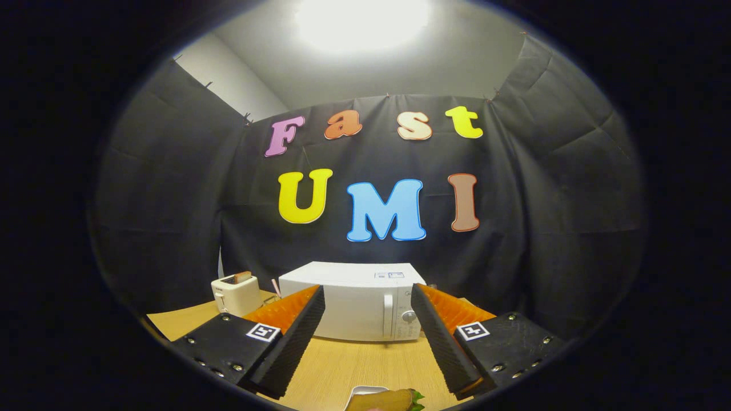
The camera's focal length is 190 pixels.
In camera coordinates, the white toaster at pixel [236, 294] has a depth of 18.0 in.
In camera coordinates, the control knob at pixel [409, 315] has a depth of 16.1 in.
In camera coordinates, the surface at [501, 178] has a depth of 29.8 in.
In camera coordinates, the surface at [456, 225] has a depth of 30.7 in.
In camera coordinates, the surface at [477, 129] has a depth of 33.2 in.
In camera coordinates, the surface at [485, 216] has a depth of 30.1 in.
